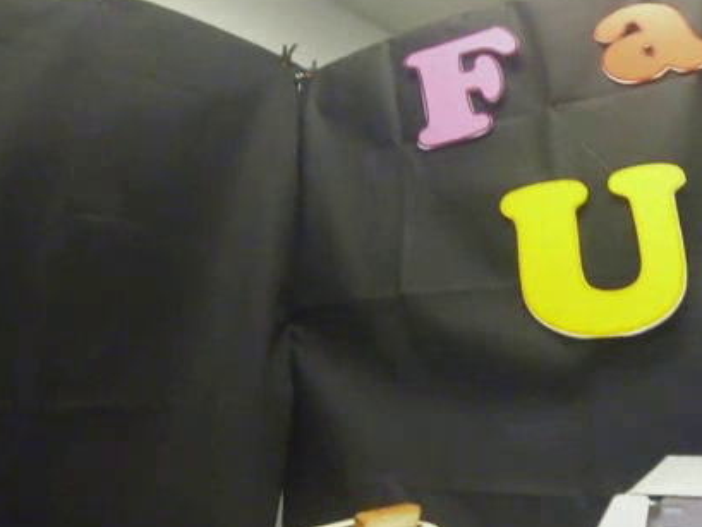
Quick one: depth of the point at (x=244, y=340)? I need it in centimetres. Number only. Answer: 99
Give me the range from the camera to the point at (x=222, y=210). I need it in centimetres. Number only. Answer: 106
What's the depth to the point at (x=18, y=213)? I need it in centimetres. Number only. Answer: 78
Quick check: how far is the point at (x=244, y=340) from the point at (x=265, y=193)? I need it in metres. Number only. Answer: 0.36
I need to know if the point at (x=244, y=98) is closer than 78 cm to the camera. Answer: no
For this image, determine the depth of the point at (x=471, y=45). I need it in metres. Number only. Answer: 1.14
